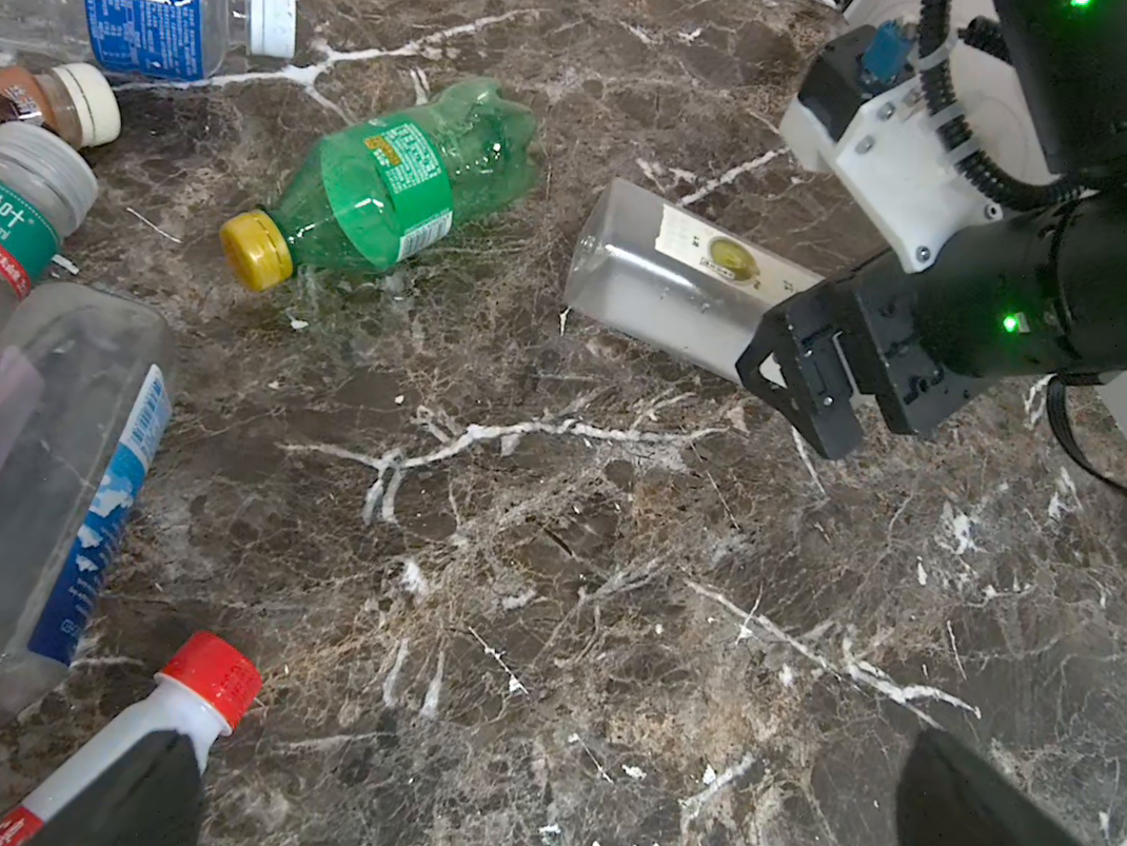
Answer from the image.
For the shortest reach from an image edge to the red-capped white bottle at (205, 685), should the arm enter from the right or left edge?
left
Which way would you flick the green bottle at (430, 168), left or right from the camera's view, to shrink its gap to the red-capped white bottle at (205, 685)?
left
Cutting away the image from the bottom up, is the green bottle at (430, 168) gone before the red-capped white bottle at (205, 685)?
no
